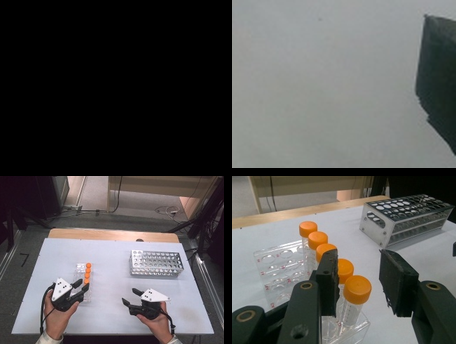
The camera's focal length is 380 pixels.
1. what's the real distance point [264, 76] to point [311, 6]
About 6.4 cm.
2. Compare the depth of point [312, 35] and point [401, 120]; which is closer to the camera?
Point [401, 120].
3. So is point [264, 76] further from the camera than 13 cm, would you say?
Yes.
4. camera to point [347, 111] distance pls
About 19.9 cm.
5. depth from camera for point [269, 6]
About 24.3 cm.
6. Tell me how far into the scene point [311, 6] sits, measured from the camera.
About 24.5 cm.
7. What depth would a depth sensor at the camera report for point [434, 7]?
About 25.1 cm.
